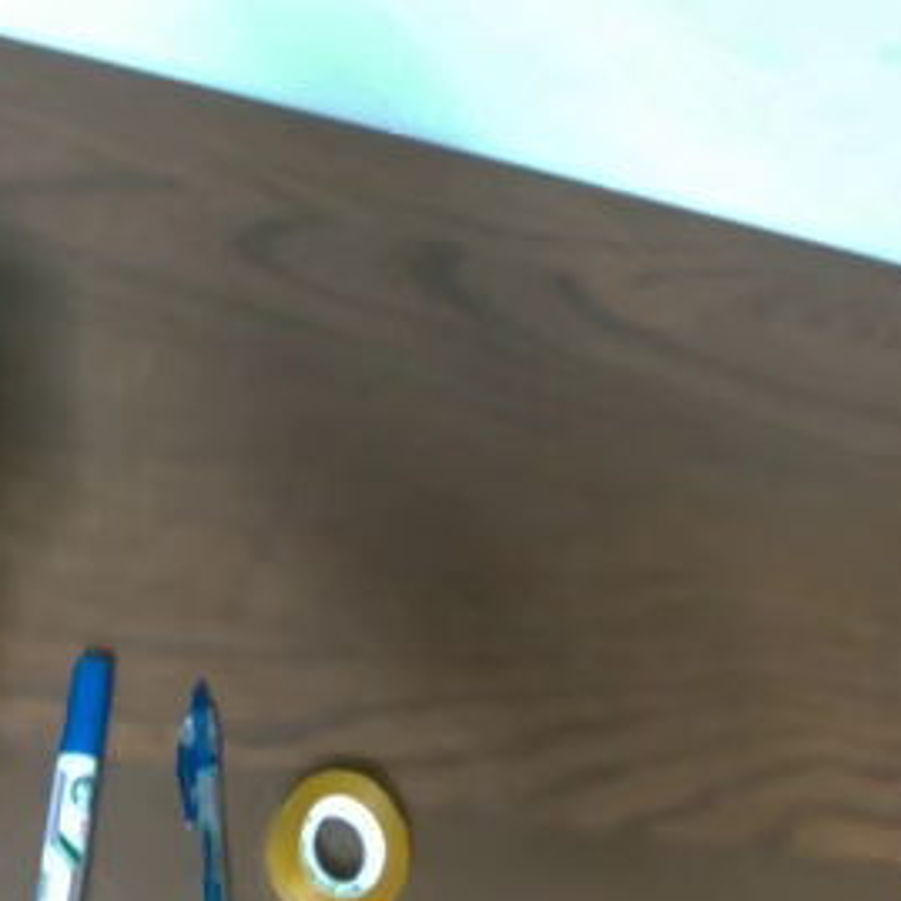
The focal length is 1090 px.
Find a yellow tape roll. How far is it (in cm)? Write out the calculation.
Position in the image: (333, 895)
Edges: (269, 849), (410, 849)
Size in the image = 410 - 269 = 141 px
Actual size ~ 5.5 cm
Distance from the camera = focal length * actual size / size in the image = 1090 * 5.5 / 141 = 42.5 cm
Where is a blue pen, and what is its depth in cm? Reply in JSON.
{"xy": [199, 728], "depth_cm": 43.7}
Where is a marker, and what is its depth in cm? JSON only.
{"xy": [65, 859], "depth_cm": 39.7}
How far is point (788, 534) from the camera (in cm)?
55.2
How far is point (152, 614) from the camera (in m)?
0.454
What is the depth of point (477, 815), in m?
0.455
